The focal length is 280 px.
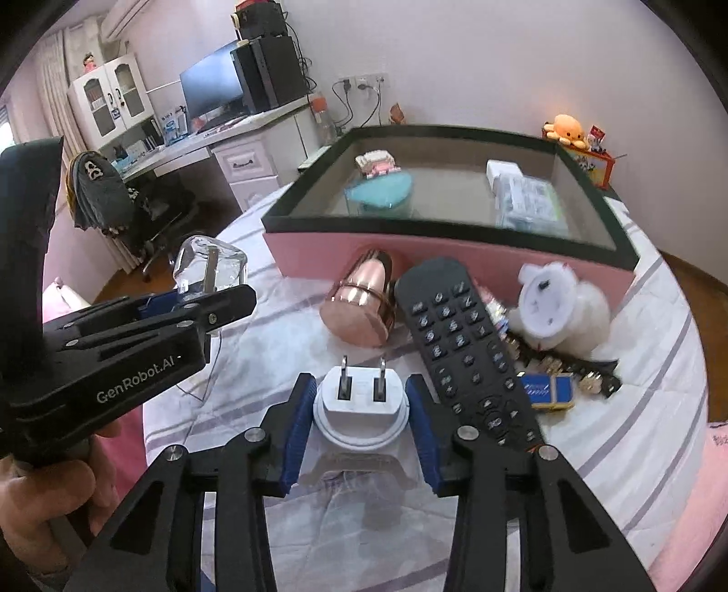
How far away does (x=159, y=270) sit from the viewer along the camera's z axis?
65.14 inches

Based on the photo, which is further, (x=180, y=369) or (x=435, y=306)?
(x=435, y=306)

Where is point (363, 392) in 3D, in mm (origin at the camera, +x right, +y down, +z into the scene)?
(2, 30, 102)

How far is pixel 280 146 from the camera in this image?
1002 millimetres

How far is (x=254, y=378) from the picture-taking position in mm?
175

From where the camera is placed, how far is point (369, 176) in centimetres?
30.1

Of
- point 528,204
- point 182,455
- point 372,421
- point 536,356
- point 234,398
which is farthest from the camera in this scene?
point 528,204

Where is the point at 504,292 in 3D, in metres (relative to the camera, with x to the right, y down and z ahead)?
(0.101, -0.014, 0.175)

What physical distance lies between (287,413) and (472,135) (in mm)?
365

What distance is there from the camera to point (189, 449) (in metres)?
0.15

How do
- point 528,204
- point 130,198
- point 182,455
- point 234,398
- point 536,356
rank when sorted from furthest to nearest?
point 130,198, point 528,204, point 234,398, point 536,356, point 182,455

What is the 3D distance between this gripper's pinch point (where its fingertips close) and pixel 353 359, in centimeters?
4.6

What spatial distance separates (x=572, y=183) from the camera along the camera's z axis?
215 mm

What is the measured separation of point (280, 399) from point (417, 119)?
1.42 meters

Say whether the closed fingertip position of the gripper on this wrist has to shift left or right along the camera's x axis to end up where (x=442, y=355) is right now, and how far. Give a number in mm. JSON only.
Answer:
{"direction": "right", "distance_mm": 41}

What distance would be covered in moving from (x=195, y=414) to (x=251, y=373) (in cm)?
5.3

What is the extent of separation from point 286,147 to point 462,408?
1.24 m

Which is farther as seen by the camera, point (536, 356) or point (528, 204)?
point (528, 204)

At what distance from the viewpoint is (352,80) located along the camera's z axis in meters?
1.03

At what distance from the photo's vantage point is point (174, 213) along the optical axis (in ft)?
4.85

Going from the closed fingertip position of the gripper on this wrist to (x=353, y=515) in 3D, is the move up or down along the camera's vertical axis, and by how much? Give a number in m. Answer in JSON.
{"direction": "down", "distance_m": 0.066}

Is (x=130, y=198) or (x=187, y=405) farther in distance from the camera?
(x=130, y=198)

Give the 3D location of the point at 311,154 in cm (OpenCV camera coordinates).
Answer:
(-23.1, -77.8, 121.3)

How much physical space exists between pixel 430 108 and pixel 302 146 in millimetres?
639

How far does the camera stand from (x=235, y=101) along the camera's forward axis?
3.759 ft

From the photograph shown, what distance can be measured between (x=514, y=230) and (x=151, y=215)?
1.89 metres

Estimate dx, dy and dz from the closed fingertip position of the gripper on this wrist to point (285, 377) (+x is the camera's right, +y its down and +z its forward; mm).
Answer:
(-48, 5, 43)
